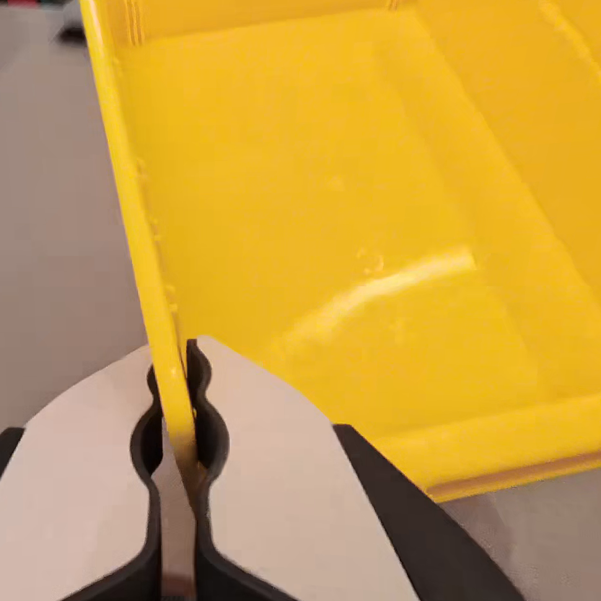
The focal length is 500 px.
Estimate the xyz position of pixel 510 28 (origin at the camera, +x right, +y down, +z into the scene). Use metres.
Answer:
(0.091, -0.125, 0.298)

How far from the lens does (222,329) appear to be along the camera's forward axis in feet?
0.702

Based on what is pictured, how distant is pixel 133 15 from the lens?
0.284 meters

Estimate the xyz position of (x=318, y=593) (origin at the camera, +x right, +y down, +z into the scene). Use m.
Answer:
(0.002, 0.039, 0.062)

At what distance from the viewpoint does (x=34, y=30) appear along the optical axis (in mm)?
691

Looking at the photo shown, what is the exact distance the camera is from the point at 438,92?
12.56 inches

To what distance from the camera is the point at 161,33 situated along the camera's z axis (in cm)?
29.7

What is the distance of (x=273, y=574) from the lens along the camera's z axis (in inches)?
2.50

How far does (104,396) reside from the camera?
94 millimetres

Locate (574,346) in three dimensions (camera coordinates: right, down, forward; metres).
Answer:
(0.110, 0.025, 0.247)

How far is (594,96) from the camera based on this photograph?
0.262m

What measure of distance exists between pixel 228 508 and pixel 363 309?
0.557 ft

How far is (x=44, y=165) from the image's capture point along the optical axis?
0.427 metres
